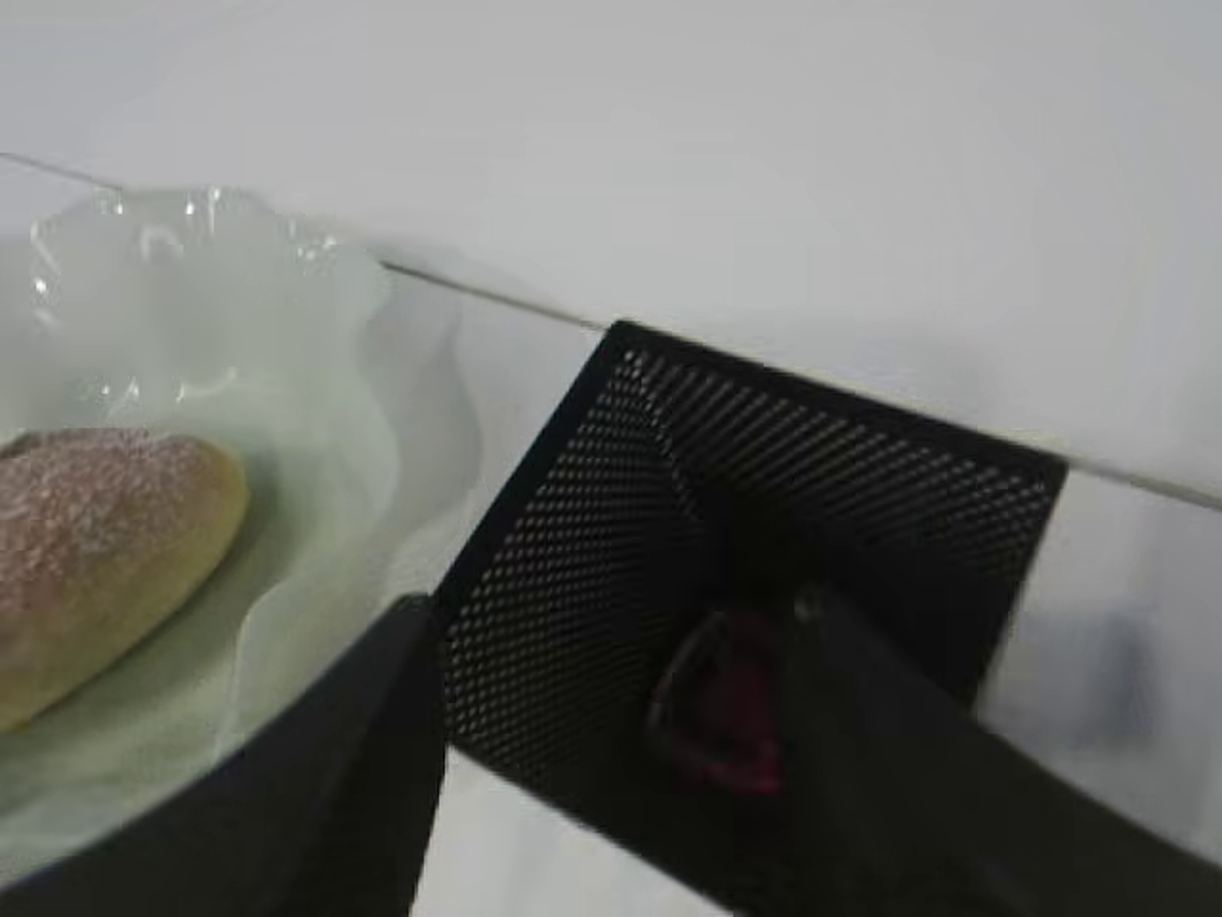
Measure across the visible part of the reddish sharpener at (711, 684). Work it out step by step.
True size ≈ 3.6 cm
Edges: (711, 614), (711, 780)
Size in pixels = 780 − 614 = 166 px
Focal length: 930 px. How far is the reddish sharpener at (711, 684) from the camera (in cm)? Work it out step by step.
Distance = focal length × true size ÷ size in pixels = 930 × 3.6 ÷ 166 = 20.2 cm
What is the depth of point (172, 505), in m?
0.250
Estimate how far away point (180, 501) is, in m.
0.252
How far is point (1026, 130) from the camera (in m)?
0.299
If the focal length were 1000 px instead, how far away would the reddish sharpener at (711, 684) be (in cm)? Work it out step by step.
Distance = focal length × true size ÷ size in pixels = 1000 × 3.6 ÷ 166 = 21.7 cm
